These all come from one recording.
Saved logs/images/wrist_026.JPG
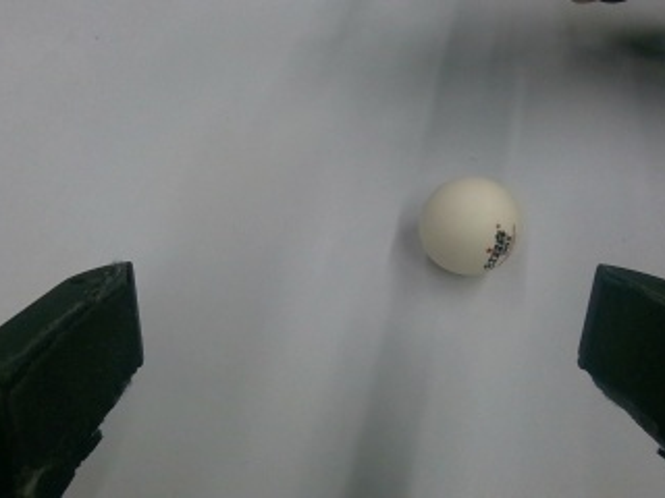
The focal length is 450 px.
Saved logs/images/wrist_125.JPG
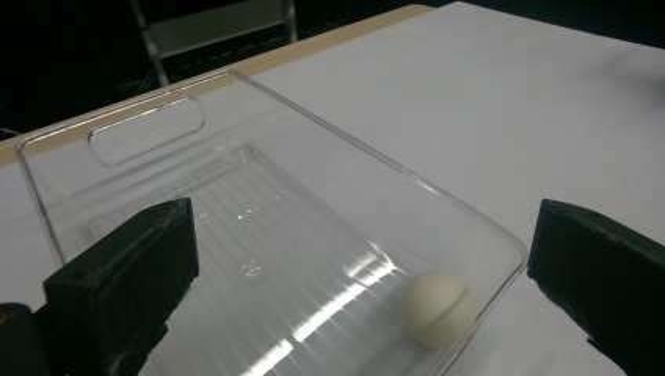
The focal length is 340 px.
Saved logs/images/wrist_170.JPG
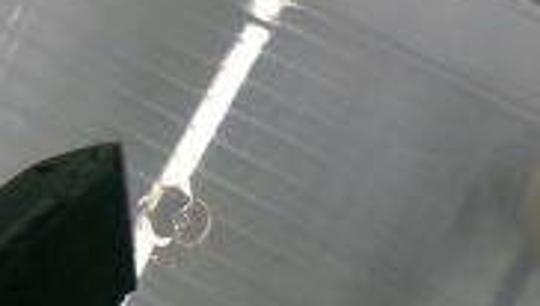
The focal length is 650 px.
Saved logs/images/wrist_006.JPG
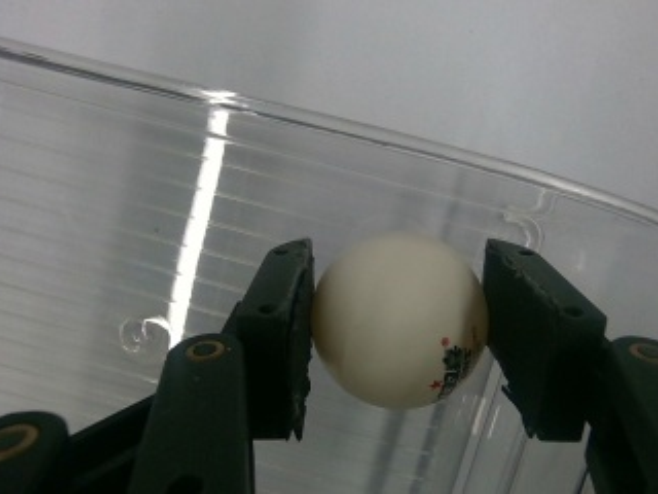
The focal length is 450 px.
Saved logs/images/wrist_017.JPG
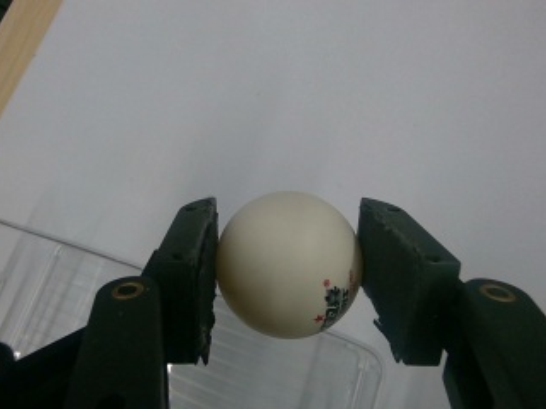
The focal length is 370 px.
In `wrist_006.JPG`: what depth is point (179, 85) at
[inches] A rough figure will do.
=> 6
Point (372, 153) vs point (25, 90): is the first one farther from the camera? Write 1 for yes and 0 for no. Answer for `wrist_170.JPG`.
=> 0
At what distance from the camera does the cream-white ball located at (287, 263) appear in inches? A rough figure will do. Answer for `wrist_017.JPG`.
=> 3
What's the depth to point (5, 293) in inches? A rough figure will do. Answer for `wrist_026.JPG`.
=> 8
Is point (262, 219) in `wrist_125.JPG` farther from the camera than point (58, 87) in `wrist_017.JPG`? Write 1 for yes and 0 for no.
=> 0
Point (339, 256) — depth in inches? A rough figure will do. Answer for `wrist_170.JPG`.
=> 8
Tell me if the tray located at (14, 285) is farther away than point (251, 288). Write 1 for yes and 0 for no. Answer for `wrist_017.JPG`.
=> 1
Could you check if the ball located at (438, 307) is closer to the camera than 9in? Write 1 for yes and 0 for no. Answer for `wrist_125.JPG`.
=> 1
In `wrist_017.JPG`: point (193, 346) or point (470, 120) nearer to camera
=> point (193, 346)
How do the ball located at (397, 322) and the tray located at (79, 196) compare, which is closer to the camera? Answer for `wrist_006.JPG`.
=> ball
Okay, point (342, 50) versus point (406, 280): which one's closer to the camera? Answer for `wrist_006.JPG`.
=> point (406, 280)
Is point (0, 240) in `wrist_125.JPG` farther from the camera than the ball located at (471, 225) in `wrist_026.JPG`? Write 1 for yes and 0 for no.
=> 1
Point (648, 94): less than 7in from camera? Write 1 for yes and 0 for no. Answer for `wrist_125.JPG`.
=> 0
